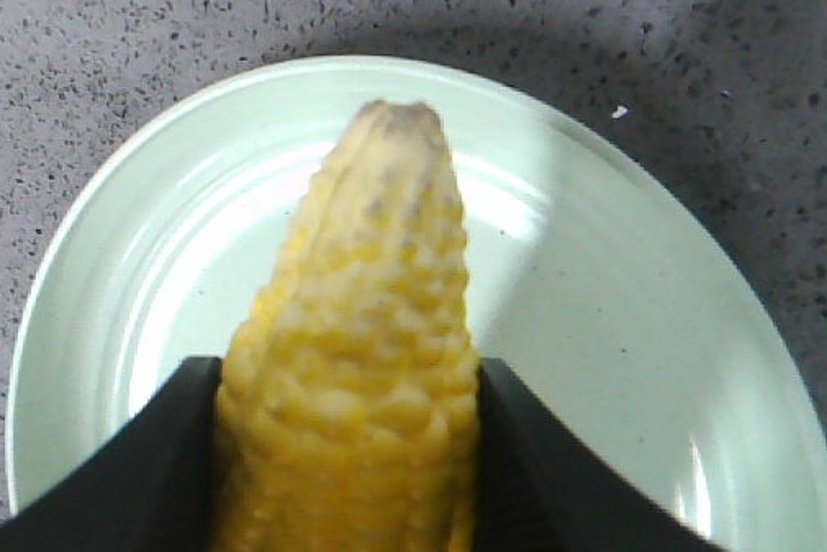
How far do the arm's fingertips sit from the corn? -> about 2.1 centimeters
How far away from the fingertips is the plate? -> about 7.1 centimeters
